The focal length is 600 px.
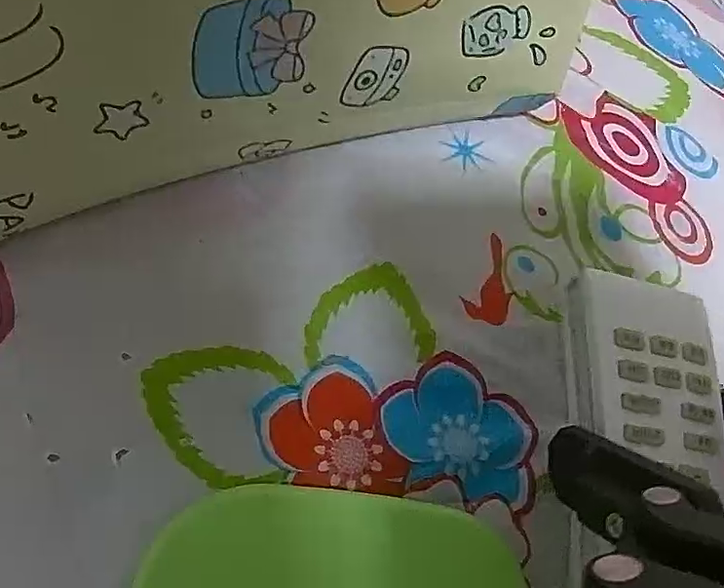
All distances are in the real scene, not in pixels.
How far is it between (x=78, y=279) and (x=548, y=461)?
5.29 inches

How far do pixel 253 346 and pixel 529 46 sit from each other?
0.121 metres

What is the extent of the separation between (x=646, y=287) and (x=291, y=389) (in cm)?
10.4

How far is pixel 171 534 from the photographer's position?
0.117 meters

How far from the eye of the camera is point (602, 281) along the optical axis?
6.16 inches

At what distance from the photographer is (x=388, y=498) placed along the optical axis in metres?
0.129

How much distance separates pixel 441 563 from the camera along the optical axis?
124 millimetres

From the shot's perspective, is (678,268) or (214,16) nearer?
(214,16)

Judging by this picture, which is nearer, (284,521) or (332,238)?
(284,521)

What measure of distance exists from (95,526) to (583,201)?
0.586 ft

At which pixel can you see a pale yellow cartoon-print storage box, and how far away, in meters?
[195,31], 0.120 meters

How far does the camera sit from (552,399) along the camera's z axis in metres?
0.157

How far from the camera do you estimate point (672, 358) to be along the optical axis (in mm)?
148

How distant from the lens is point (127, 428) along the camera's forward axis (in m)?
0.133

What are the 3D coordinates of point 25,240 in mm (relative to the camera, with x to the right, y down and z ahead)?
(-94, -19, 152)

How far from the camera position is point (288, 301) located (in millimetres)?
156

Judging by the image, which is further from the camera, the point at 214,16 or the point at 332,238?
the point at 332,238

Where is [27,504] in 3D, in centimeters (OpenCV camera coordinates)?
(-7.9, 4.8, 11.9)

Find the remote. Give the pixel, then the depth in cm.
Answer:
[648, 384], 14.3 cm
